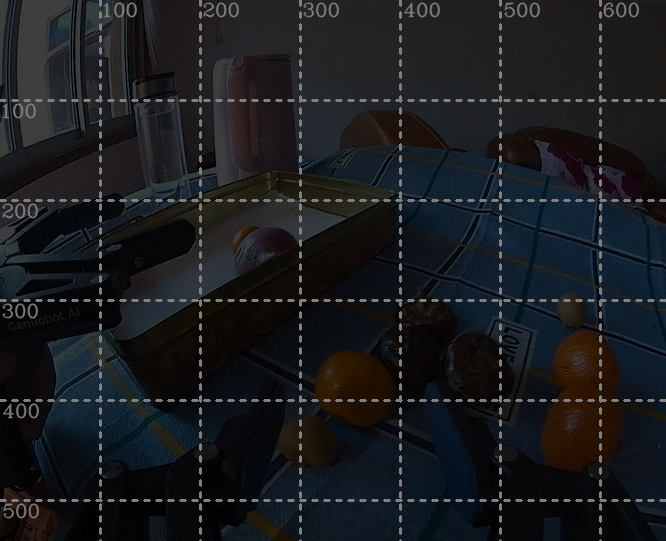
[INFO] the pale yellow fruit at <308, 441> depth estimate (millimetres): 130
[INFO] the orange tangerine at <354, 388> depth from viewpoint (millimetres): 144
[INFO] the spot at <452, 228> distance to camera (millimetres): 367
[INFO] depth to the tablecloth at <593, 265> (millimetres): 286
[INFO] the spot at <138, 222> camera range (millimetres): 303
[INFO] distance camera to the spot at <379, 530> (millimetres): 106
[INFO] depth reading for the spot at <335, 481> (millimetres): 129
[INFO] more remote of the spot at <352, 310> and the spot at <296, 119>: spot at <296, 119>
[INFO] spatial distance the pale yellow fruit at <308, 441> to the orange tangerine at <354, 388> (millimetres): 32
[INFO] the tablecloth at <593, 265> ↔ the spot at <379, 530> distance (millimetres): 344
